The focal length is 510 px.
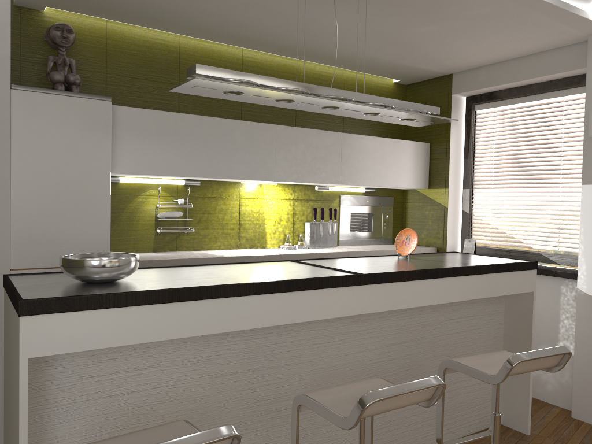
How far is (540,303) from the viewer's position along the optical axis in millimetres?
3941

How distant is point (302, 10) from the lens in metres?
3.18

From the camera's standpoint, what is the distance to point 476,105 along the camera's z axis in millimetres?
4627

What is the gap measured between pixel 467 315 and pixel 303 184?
174cm

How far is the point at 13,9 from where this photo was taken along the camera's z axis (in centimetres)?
320

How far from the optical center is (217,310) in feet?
6.77

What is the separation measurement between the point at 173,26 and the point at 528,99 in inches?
112

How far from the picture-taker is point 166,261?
3335 mm

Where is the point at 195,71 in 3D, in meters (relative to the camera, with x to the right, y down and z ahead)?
(-0.44, -0.67, 2.27)

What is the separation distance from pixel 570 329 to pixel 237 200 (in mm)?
2681

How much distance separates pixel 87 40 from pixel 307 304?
243 cm

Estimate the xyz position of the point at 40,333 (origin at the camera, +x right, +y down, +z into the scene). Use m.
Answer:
(-0.85, 0.37, 1.71)

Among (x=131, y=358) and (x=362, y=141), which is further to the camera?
(x=362, y=141)

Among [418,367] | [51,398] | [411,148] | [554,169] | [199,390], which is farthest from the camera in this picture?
[411,148]

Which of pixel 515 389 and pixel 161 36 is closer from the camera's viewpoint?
pixel 515 389

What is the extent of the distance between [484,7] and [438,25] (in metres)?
0.37

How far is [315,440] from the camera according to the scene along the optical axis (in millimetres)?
2628

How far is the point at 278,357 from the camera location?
2.48m

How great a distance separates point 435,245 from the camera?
15.7ft

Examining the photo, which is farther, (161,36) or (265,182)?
(265,182)

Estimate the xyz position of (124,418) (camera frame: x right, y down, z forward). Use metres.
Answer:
(-0.70, 0.80, 2.08)

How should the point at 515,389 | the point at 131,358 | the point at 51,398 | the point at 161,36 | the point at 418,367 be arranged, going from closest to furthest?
1. the point at 51,398
2. the point at 131,358
3. the point at 418,367
4. the point at 515,389
5. the point at 161,36

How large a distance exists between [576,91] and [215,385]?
11.2ft
